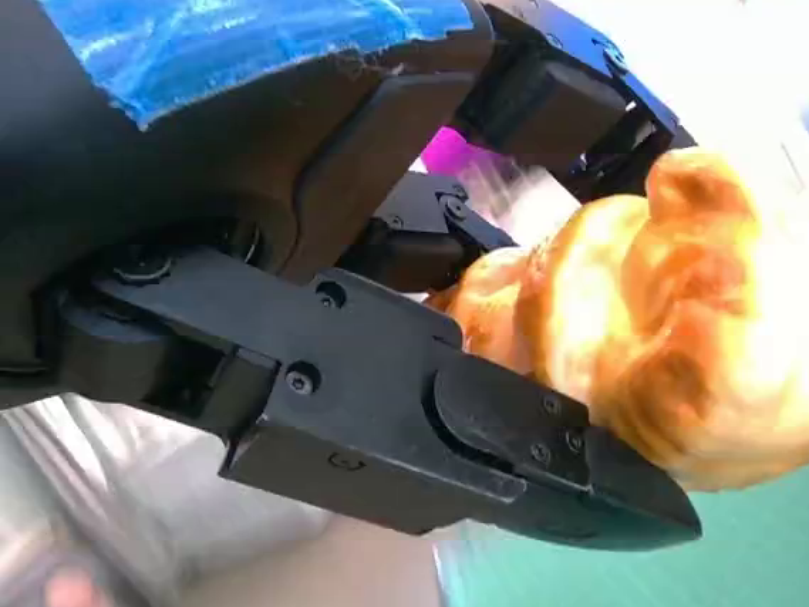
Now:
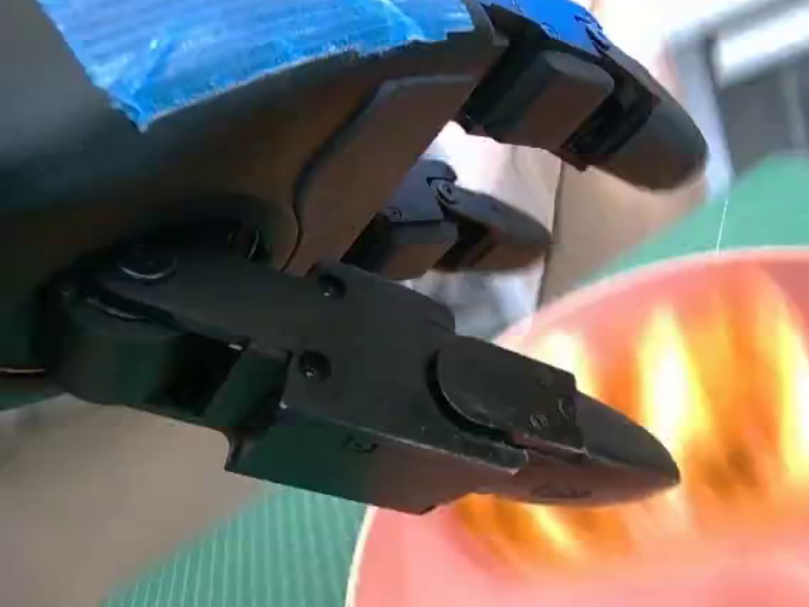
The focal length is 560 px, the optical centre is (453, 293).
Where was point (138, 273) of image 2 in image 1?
on the gripper
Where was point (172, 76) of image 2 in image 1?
moved
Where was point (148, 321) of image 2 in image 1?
on the gripper
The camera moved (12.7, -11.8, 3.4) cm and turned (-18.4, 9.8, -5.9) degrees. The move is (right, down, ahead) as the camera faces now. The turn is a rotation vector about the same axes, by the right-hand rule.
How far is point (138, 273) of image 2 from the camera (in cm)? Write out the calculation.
Match in image 1: it moves with the camera, so can't triangulate
Depth ≈ 5.7 cm
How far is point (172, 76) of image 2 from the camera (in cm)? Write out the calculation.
Match in image 1: it moved, so can't triangulate
Depth ≈ 5.1 cm
